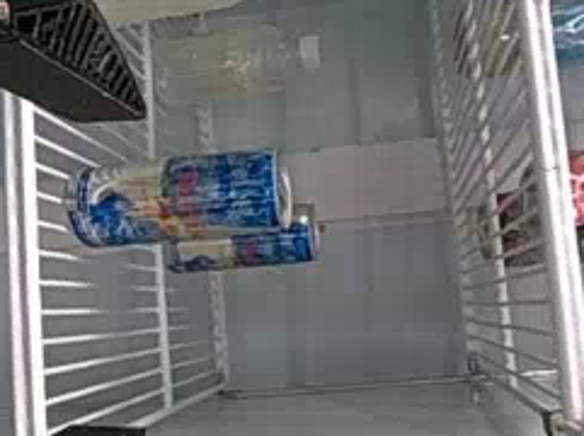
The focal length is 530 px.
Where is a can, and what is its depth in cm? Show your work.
Position in the image: (275, 248)
Edges: (171, 248), (318, 232)
Span in the image = √((318 − 171)² + (248 − 232)²) = 148 px
Physical span ≈ 12.8 cm
Distance = focal length × physical span / span in the image = 530 × 12.8 / 148 = 45.8 cm
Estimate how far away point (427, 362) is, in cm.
60.5
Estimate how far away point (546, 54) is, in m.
0.26
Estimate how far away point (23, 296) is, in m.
0.28
